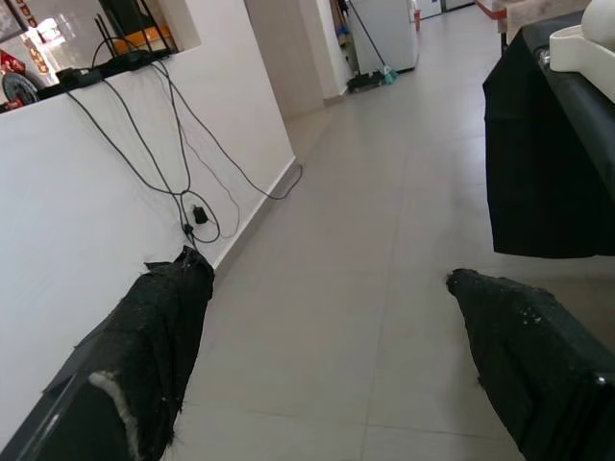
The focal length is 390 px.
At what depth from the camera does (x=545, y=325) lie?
0.073m

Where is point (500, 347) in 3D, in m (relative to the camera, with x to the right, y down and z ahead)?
(0.037, 0.023, 0.077)

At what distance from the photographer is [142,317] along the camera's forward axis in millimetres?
69

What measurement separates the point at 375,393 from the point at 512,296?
0.983 m

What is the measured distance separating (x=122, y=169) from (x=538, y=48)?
1.106 meters

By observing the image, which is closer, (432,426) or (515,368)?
(515,368)

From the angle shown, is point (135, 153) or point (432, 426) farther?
point (135, 153)

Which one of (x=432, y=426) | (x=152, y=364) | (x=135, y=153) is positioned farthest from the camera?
(x=135, y=153)

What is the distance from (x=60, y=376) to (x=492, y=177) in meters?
0.960

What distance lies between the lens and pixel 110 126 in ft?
3.816

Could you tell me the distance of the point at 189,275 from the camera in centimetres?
9.1

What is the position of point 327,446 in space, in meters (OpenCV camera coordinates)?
(0.038, 0.493, 0.905)

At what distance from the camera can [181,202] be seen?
1417 mm

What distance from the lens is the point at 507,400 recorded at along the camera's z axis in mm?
76

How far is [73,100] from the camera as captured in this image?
105.9cm

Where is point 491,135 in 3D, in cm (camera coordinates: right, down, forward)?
(38.9, -20.8, 84.1)

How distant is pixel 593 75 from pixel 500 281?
1.408ft

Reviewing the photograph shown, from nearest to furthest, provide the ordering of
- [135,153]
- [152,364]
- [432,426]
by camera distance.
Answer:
[152,364], [432,426], [135,153]

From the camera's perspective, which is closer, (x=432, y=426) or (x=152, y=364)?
(x=152, y=364)

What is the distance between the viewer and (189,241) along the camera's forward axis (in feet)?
4.769

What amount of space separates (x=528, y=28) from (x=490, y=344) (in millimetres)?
822

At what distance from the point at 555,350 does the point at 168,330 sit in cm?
7.0

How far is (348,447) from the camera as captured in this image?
891 millimetres
